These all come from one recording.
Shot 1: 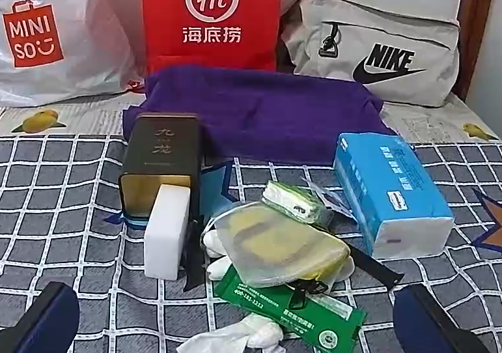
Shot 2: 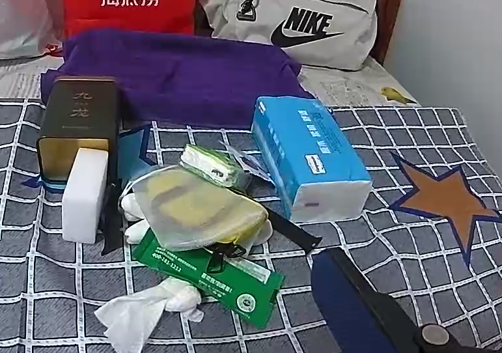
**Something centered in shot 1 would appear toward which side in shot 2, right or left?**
Left

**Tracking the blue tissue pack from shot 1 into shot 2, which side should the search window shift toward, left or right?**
Left

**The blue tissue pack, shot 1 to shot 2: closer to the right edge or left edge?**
Left edge

